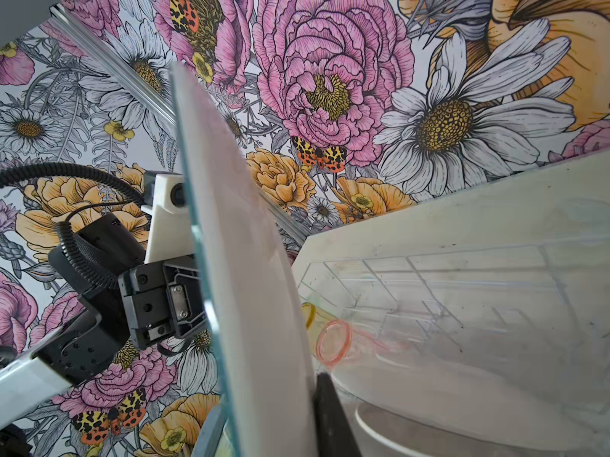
Tell me how far into the scene point (90, 263) sits, measured from the camera.
A: 21.5in B: 46.9in C: 9.9in
C: 9.9in

In this image, which is closer: point (502, 214) or point (167, 64)?
A: point (502, 214) B: point (167, 64)
A: point (502, 214)

What distance separates point (295, 185) from the camera?
A: 16.3in B: 32.5in C: 4.1in D: 8.2in
B: 32.5in

How far does point (160, 87) sit from point (90, 263)?
A: 14.0in B: 56.6in C: 28.2in
C: 28.2in

please estimate depth for point (485, 108)
A: 16.4in B: 25.7in
A: 16.4in

Estimate the camera's range to point (160, 87).
A: 46.7in B: 30.9in C: 20.5in
B: 30.9in

Tell me the distance from the viewpoint to point (249, 433).
A: 0.9in B: 3.6in C: 0.4in D: 1.8in
D: 1.8in

